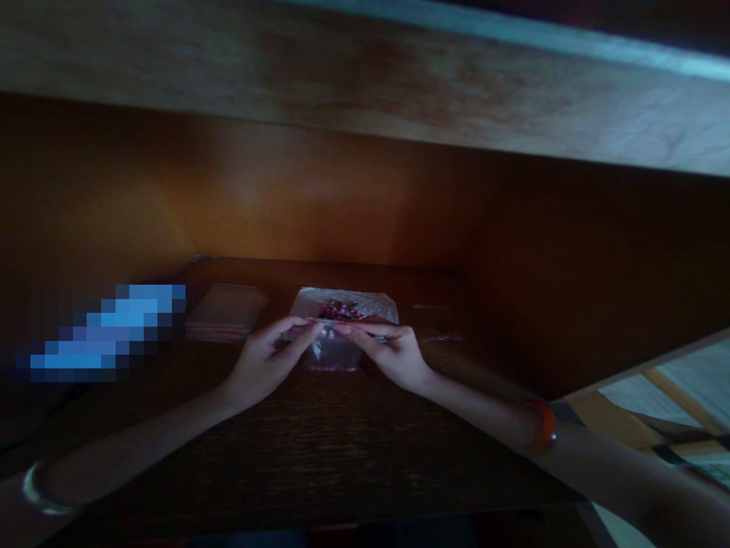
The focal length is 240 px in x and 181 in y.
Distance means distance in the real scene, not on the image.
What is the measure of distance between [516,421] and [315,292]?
349mm

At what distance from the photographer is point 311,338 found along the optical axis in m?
0.256

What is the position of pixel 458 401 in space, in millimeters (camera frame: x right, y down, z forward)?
(98, 177, 246)

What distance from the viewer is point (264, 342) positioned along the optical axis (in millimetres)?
242

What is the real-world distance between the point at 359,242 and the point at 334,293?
145mm

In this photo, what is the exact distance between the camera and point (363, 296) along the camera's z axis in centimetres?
43.7

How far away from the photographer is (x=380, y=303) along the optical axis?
1.391 feet

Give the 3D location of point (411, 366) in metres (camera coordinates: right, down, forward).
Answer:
(0.049, 0.130, 0.252)

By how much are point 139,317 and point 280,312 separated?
16.9 centimetres

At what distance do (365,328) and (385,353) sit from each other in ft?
0.133

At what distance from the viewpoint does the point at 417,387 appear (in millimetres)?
249

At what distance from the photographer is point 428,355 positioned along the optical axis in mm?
333

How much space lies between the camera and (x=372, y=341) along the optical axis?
25.6 cm

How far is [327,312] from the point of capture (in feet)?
1.271

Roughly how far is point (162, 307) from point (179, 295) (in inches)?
1.06

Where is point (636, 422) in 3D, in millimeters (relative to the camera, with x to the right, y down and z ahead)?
(422, 307, 356)

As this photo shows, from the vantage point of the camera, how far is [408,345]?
260mm
